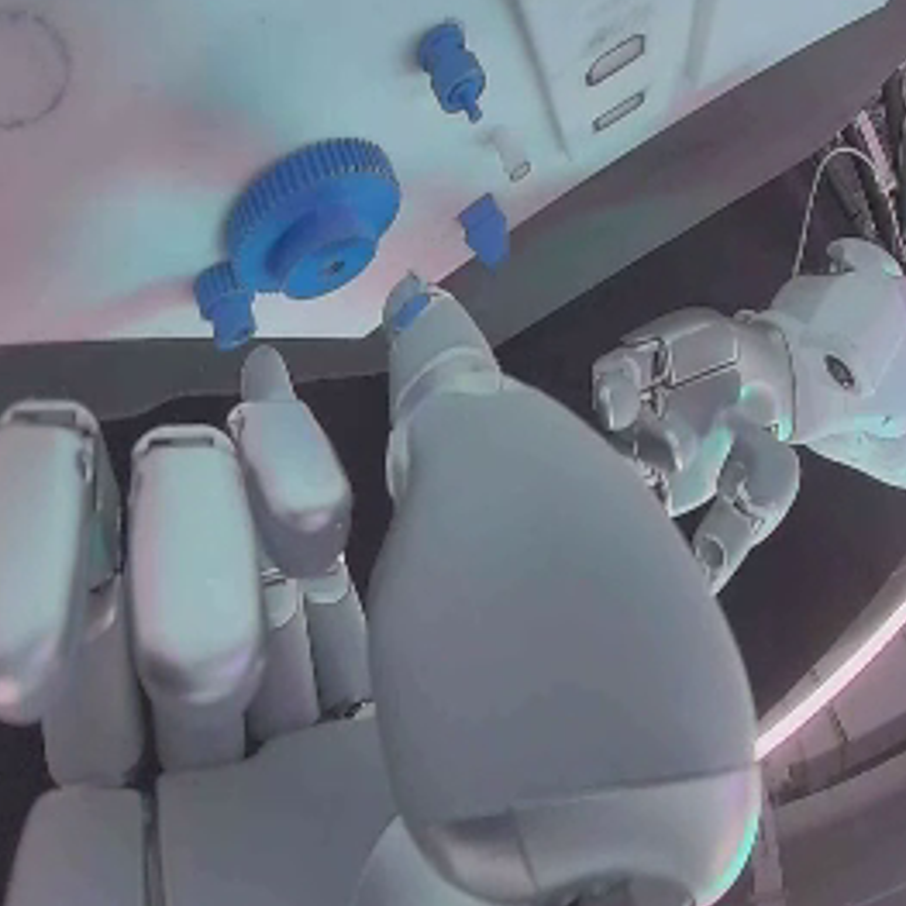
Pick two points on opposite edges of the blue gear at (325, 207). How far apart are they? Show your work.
Actual span ≈ 5.9 cm
Endpoints: (246, 287), (380, 153)
Span in pixels = √((380 - 246)² + (287 - 153)²) = 190 px
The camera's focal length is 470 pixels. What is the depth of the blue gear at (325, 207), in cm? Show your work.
Distance from the camera = focal length × actual span / span in pixels = 470 × 5.9 / 190 = 14.6 cm
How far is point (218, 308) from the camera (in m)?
0.16
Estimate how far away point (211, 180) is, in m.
0.12
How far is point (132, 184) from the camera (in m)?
0.11
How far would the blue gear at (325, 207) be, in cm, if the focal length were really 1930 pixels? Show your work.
Distance from the camera = focal length × actual span / span in pixels = 1930 × 5.9 / 190 = 59.9 cm
